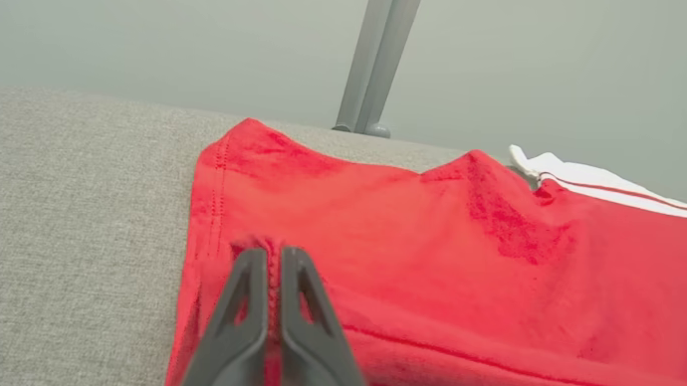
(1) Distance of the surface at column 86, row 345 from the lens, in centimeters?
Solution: About 17.1 centimeters
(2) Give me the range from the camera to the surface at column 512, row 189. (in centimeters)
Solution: About 34.0 centimeters
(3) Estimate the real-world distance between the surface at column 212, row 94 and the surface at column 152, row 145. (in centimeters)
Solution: About 39.4 centimeters
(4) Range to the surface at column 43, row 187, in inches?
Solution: About 9.5 inches
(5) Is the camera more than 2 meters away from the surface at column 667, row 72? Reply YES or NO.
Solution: NO
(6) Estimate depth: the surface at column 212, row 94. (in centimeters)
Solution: About 68.4 centimeters
